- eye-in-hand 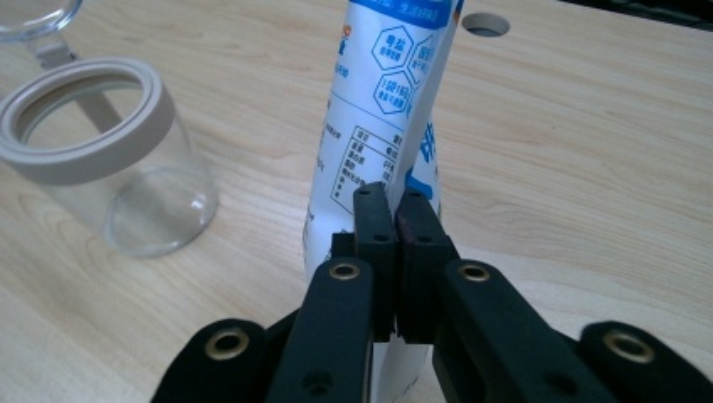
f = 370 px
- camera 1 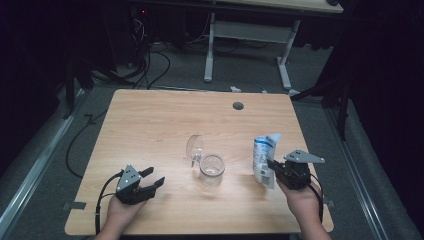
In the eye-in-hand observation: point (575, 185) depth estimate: 254 millimetres
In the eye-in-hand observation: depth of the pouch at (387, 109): 108 millimetres
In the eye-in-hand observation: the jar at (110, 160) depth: 164 millimetres
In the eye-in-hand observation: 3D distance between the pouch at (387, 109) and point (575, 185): 206 millimetres
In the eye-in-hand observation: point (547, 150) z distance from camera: 274 millimetres
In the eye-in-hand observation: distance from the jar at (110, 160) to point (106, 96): 66 millimetres
